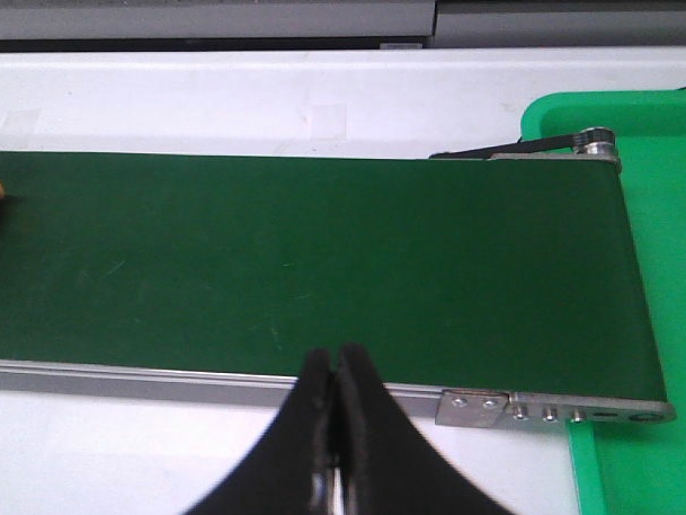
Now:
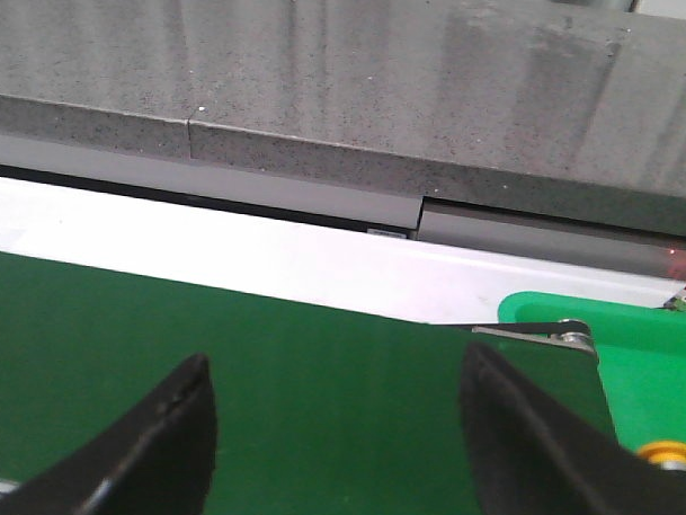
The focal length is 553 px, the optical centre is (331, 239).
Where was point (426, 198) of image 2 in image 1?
[439, 2]
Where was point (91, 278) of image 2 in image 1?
[117, 164]
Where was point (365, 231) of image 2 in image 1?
[378, 47]
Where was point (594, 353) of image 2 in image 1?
[617, 161]
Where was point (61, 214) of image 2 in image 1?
[67, 85]
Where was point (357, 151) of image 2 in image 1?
out of view
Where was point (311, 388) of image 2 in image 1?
[341, 241]
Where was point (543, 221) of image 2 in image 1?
[571, 4]
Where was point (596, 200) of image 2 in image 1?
out of view
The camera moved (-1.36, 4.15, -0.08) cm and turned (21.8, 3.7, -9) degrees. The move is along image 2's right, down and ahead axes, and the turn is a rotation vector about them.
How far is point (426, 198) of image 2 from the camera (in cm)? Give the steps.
Same point in image 1: (439, 2)
Lens distortion: small
Without the rotation = (439, 2) rotated by (-21.8, -3.7, 9) degrees = (412, 241)
Shift in y = 241 - 198 = 43 px
Pixels from centre = 241 - 239 = 2 px
Depth = (focal length · move down - pixels from centre · move ahead) / shift = (553 · 4.15 - 2 · (-0.08)) / 43 = (2294.95 - (-0.16)) / 43 = 2295.11 / 43 = 53.4 cm
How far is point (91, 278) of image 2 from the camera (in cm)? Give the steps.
Same point in image 1: (117, 164)
Lens distortion: small
Without the rotation = (117, 164) rotated by (-21.8, -3.7, 9) degrees = (70, 340)
Shift in y = 340 - 278 = 62 px
Pixels from centre = 340 - 239 = 101 px
Depth = (focal length · move down - pixels from centre · move ahead) / shift = (553 · 4.15 - 101 · (-0.08)) / 62 = (2294.95 - (-8.08)) / 62 = 2303.03 / 62 = 37.1 cm
